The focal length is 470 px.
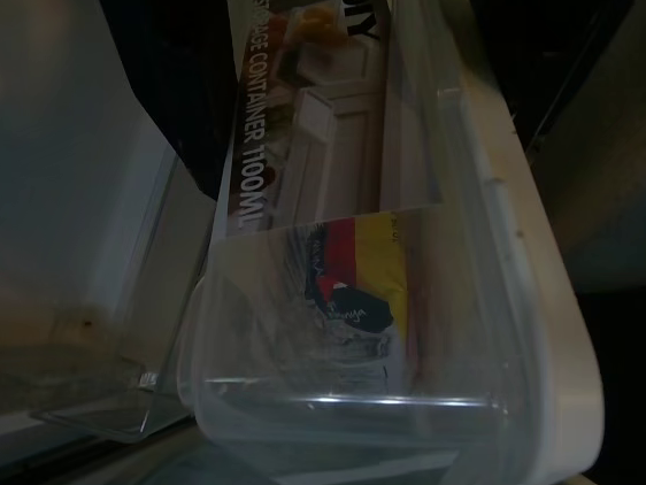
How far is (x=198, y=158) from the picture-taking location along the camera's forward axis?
7.9 cm

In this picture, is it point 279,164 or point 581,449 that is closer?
point 581,449

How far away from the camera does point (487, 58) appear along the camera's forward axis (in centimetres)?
8.0

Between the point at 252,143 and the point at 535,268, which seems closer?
the point at 535,268

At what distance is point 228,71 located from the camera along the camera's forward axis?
74 mm

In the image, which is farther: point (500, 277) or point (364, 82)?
point (364, 82)

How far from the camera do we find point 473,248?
64 millimetres

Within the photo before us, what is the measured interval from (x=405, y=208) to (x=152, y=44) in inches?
1.71

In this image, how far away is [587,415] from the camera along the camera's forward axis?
57 millimetres

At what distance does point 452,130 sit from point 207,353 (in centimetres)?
5.0

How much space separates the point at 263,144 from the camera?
82mm

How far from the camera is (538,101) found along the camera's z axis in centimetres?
8.0

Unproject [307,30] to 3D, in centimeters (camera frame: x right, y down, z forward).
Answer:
(-0.3, -4.5, 9.8)

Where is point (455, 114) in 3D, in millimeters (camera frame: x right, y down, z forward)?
(19, -19, 69)

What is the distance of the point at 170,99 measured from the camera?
70 mm
